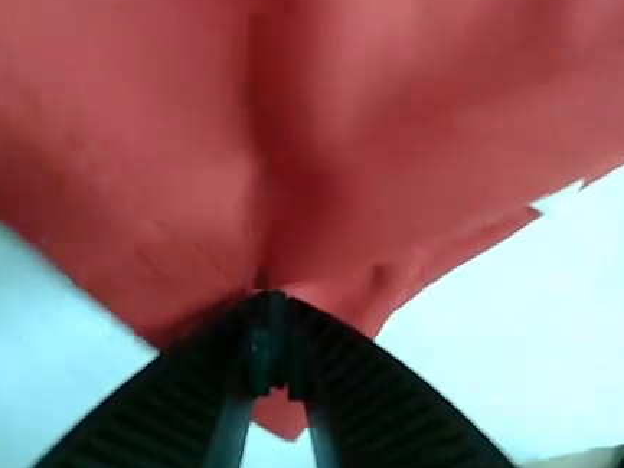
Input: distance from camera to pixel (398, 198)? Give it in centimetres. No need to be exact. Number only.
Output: 13
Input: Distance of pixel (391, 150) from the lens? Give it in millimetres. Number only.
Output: 125
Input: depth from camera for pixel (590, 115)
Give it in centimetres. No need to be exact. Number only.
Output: 13
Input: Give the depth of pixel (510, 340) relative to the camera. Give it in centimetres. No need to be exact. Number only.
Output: 16
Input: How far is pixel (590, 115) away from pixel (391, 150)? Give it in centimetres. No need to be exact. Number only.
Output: 4
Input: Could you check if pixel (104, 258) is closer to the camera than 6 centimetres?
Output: No
